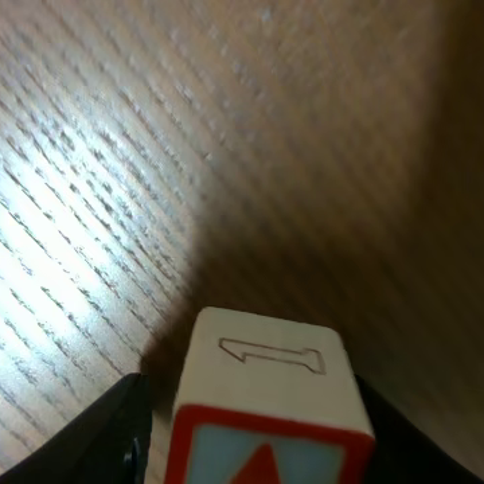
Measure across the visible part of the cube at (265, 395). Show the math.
True size ≈ 3.0 cm
Edges: (176, 395), (359, 395)
Size in pixels = 359 - 176 = 183 px
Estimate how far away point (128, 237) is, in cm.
8.8
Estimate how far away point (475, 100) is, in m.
0.08
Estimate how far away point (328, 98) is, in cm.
7.8
